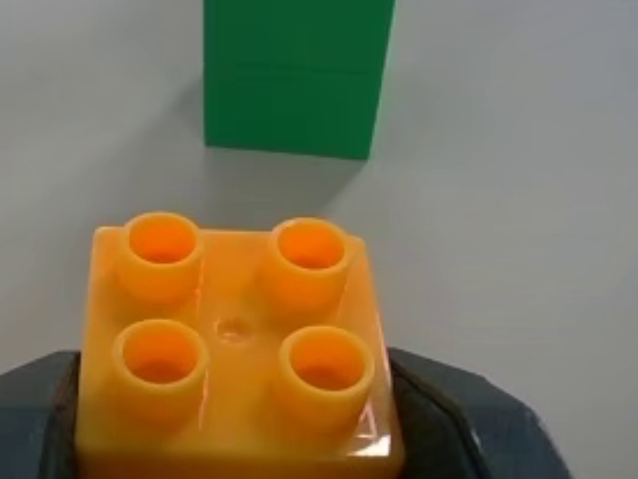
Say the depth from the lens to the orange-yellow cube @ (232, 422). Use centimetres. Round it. About 8 centimetres
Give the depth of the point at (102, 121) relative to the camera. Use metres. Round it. About 0.18 metres
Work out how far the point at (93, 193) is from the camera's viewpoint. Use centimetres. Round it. About 17 centimetres
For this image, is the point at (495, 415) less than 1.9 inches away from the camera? No
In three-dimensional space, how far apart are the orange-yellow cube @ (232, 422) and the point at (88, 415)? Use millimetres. About 13 millimetres
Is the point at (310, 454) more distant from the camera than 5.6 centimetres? Yes
